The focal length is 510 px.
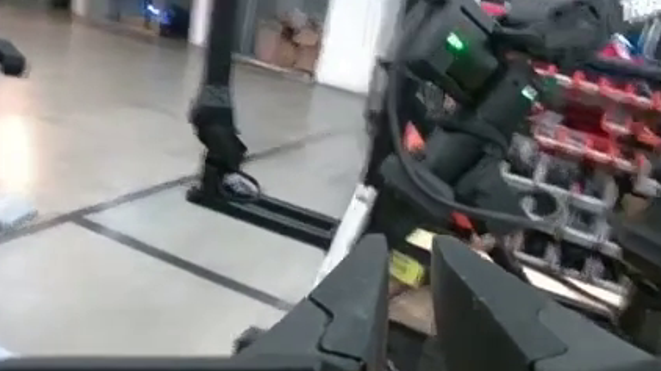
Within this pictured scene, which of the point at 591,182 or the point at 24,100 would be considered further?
the point at 24,100

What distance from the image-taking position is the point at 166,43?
21.329 feet

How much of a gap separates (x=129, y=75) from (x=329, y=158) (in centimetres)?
279.7

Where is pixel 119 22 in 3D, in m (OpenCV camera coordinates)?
(-2.507, -1.949, 6.096)

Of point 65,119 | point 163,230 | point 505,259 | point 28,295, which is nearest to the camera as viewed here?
point 505,259

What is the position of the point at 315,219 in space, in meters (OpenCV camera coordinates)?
(-0.020, 0.050, 0.746)

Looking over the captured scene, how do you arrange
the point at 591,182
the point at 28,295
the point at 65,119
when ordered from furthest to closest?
1. the point at 65,119
2. the point at 591,182
3. the point at 28,295

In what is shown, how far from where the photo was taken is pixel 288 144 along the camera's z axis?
159.44 inches

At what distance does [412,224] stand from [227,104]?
0.391 m

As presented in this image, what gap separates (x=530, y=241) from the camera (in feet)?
7.197

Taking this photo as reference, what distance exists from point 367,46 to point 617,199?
4.029m

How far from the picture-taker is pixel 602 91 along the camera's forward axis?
1967mm

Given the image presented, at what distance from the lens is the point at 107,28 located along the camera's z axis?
6.335 meters

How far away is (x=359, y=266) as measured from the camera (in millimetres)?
87

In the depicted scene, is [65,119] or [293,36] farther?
[293,36]

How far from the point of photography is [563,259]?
2132mm

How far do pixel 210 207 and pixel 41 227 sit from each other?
1.913 meters

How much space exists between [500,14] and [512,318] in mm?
396

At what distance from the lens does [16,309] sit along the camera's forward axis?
1.763m

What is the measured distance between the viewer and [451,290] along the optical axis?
8.5 centimetres

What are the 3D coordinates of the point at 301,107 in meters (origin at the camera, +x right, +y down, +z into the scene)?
(-0.287, -0.800, 5.162)

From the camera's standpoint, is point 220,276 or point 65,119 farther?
point 65,119

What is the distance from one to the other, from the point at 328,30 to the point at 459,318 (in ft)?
19.307
